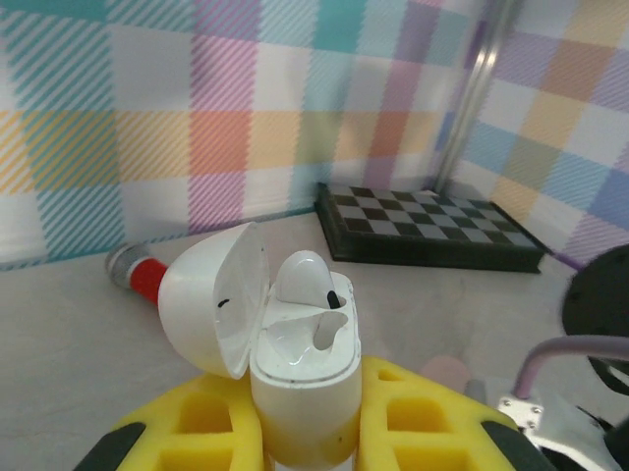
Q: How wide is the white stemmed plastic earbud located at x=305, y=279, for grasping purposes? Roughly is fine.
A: 12 mm
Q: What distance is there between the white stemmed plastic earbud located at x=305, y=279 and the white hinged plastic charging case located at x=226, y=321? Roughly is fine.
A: 24 mm
